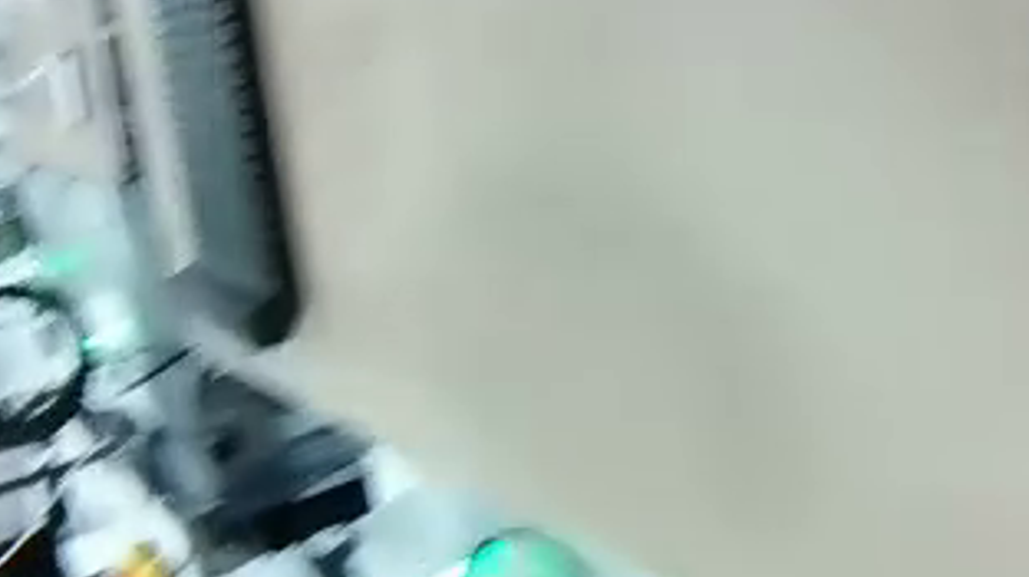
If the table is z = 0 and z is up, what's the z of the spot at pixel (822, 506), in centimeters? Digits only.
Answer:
0.0
